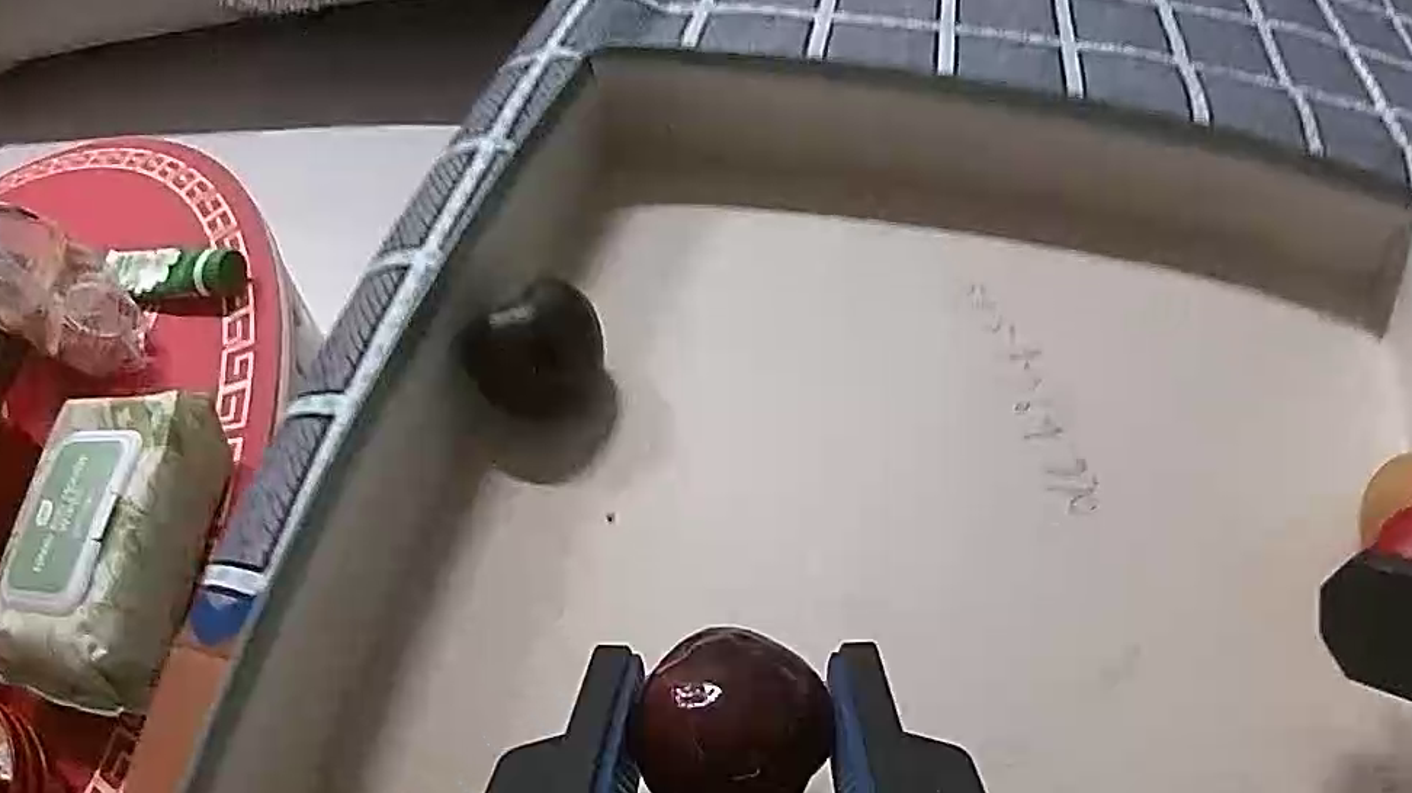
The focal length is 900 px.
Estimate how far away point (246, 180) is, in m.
1.116
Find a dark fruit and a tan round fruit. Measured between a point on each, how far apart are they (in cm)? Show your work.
Dark fruit: pixel (731, 729), depth ≈ 10.3 cm
Tan round fruit: pixel (1409, 480), depth ≈ 13.3 cm
Gap across the image ≈ 12.9 cm
Depth gap = 13.3 - 10.3 = 3.0 cm
Distance = √(gap across the image² + depth gap²) = √(12.9² + 3.0²) = 13.2 cm
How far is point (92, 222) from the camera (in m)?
0.551
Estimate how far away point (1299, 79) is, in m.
0.240
